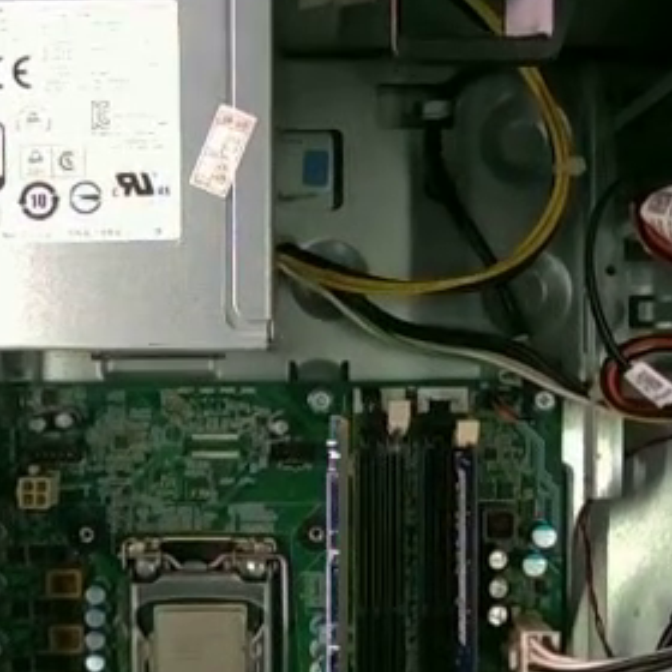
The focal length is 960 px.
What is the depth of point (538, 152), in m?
0.317
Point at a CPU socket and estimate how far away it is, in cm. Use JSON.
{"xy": [200, 591], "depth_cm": 30.5}
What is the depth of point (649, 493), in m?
0.325
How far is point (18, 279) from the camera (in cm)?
16.8
